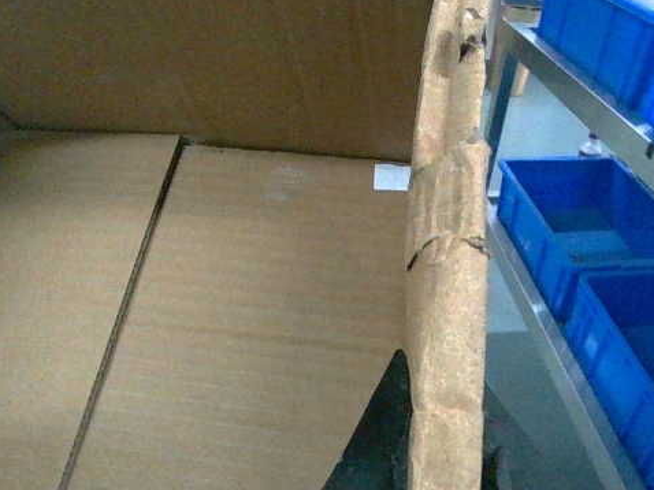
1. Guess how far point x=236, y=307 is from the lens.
28.3 cm
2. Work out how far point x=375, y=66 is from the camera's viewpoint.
24.0 cm
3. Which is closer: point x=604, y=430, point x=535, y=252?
point x=604, y=430
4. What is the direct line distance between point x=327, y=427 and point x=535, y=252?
115.0 cm
